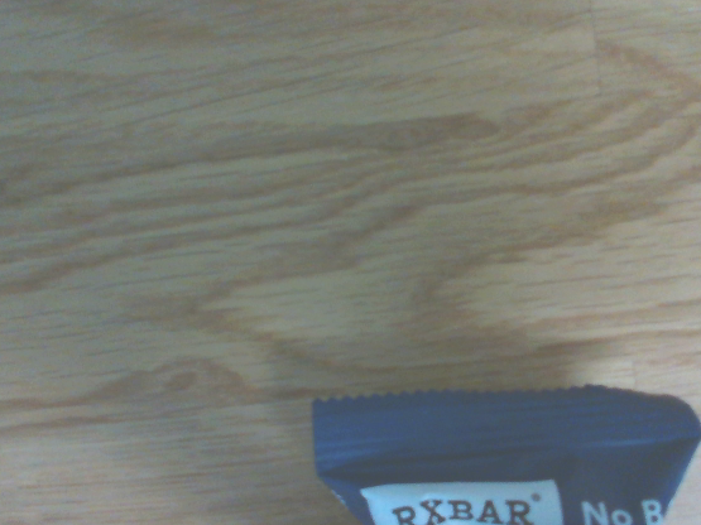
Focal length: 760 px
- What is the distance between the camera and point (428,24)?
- Along the camera's viewing axis, point (428,24) is 159 mm out.
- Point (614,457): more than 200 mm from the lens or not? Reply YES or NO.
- NO
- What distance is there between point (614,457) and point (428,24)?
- The segment joining point (614,457) and point (428,24) has a length of 91 mm.
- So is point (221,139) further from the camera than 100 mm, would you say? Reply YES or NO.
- YES
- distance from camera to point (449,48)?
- In this image, the depth of point (449,48) is roughly 159 mm.
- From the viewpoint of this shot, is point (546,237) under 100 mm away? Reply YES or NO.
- NO
